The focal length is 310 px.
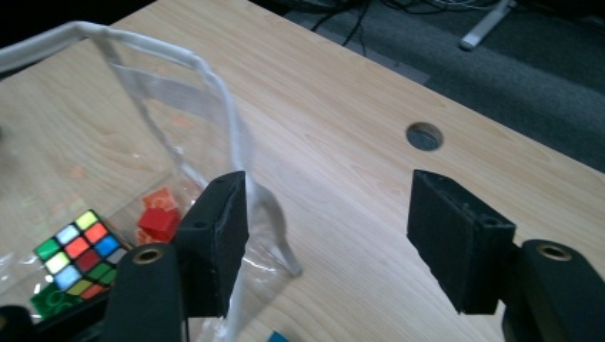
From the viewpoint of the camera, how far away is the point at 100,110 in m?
0.434

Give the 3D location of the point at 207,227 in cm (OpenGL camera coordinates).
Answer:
(-2.1, -1.2, -6.8)

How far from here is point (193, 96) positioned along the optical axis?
0.765ft

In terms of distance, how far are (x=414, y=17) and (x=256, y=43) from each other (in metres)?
1.453

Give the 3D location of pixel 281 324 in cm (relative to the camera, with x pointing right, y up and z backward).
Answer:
(-1.8, -14.3, -29.0)

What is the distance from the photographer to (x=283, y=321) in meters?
0.292

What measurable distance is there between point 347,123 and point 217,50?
25.2 cm

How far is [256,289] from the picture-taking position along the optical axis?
30.6cm

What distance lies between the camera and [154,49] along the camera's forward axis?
0.198m

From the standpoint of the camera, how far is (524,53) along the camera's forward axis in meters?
1.478

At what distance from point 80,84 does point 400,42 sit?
1.442m

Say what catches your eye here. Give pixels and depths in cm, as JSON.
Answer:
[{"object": "multicoloured puzzle cube", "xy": [76, 252], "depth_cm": 26.9}]

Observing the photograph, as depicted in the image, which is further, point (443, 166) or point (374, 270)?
point (443, 166)

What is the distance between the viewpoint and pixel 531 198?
35.8cm

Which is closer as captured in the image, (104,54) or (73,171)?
(104,54)

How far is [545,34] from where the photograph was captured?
155.6cm

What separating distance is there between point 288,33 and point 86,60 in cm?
32.9

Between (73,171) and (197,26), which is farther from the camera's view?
(197,26)
